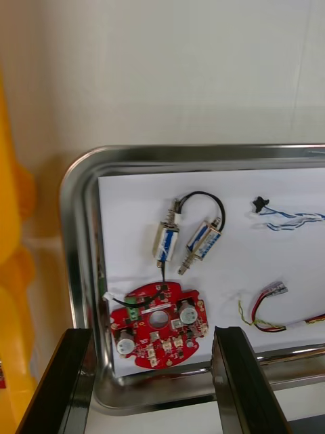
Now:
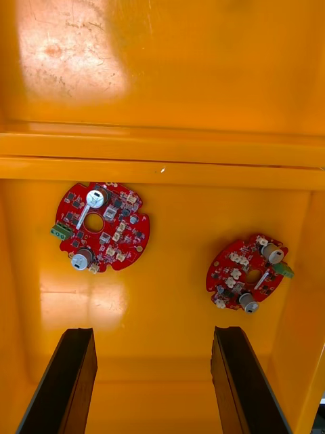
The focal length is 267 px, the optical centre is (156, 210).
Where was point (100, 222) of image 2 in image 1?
out of view
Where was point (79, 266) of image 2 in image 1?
out of view
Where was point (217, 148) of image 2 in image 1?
out of view
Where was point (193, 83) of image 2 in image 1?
out of view
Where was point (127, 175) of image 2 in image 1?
out of view
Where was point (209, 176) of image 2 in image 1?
out of view
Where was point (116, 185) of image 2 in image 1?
out of view
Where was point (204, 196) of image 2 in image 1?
out of view
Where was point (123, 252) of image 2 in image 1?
out of view
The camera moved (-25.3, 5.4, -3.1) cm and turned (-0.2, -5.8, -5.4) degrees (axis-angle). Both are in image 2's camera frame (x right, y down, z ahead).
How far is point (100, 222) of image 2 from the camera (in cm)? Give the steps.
Match in image 1: out of view, so can't triangulate
Depth by eye ≈ 25.8 cm
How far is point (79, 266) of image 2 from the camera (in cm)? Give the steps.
Match in image 1: out of view, so can't triangulate
Depth by eye ≈ 25.0 cm
